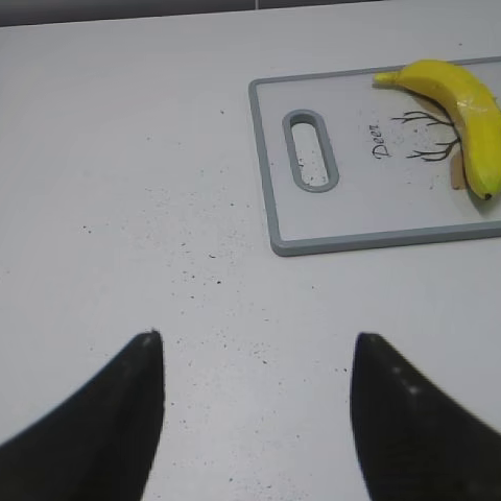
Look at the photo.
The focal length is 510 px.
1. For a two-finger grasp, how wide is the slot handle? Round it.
0.04 m
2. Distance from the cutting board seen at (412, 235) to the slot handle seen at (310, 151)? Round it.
0.13 m
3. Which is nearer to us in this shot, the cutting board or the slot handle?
the cutting board
